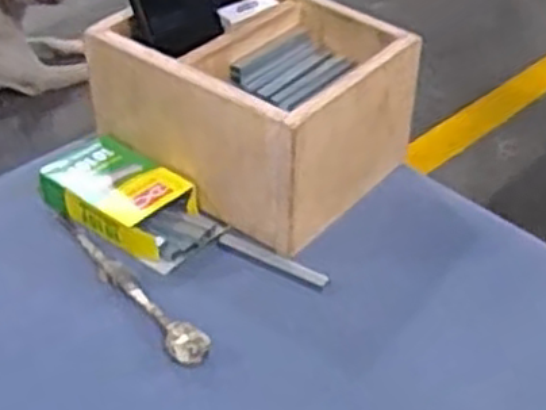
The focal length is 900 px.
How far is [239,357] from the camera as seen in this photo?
676 millimetres

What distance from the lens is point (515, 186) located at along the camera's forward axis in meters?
2.10

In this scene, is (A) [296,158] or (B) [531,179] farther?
(B) [531,179]

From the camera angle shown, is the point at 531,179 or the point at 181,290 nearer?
the point at 181,290

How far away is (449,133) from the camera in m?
2.25

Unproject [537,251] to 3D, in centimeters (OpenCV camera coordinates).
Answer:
(23.4, 4.1, 77.9)

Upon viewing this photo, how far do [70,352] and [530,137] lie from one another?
1751mm

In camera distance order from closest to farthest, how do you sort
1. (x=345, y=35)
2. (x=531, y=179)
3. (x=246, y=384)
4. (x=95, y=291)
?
1. (x=246, y=384)
2. (x=95, y=291)
3. (x=345, y=35)
4. (x=531, y=179)

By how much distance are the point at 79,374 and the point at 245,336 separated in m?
0.12

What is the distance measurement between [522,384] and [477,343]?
1.96 inches

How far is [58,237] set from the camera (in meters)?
0.77

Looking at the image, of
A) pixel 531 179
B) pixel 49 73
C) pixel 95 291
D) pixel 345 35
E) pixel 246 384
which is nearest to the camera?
pixel 246 384

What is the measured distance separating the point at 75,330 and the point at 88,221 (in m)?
0.11

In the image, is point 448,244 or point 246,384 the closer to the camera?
point 246,384

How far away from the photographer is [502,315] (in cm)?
71.2

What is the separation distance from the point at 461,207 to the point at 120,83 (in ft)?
1.04

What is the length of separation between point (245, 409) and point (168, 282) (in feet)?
0.47

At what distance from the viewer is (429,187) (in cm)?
83.3

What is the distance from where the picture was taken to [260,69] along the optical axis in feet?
2.69

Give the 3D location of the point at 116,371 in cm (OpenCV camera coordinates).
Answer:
(-11.0, 11.9, 66.3)

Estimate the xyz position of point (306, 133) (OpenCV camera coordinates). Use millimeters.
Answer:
(26, -55, 691)

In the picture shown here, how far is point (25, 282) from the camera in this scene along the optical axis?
72.3 cm

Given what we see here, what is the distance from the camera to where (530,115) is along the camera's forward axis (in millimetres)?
2282
